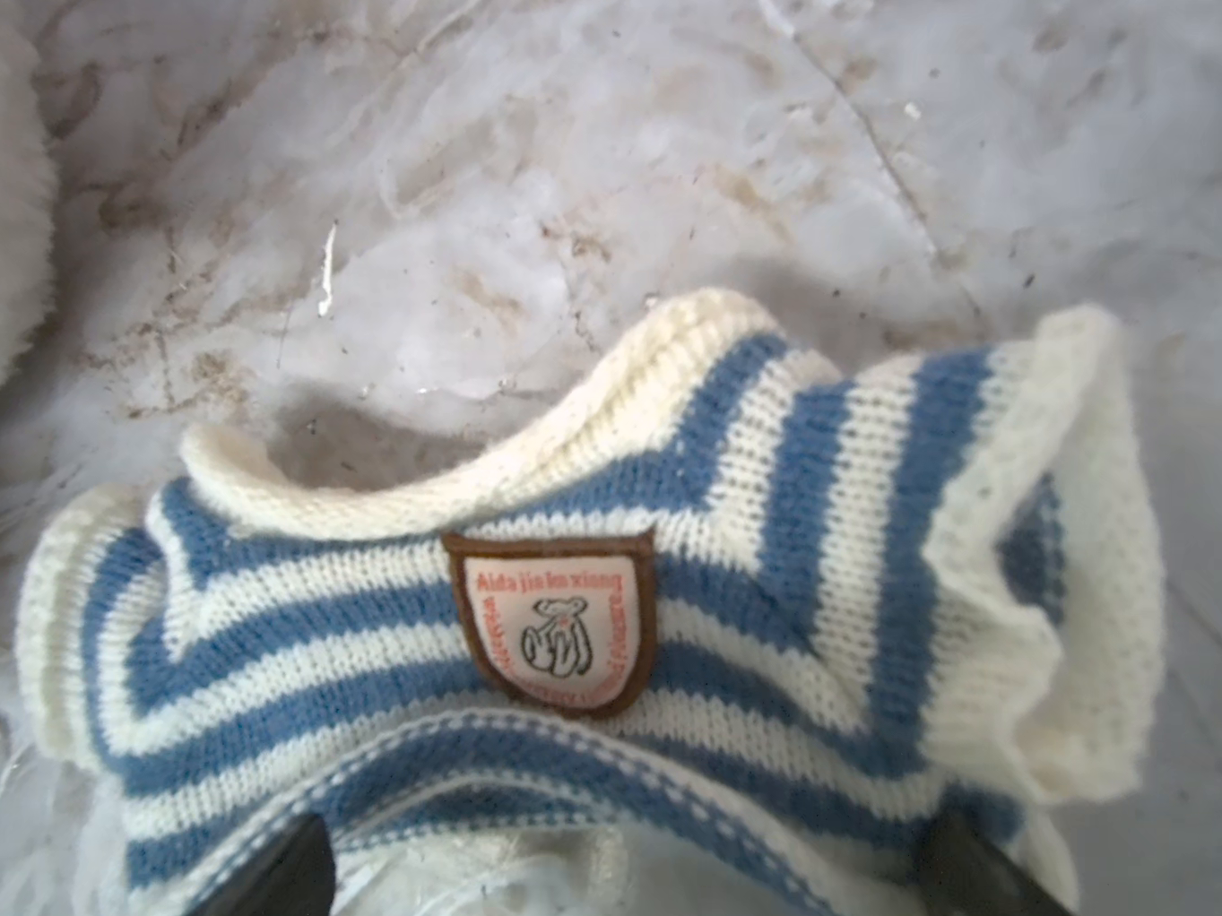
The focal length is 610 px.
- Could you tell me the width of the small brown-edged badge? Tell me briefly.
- Somewhere near 3 cm.
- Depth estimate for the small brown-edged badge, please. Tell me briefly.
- 9 cm.
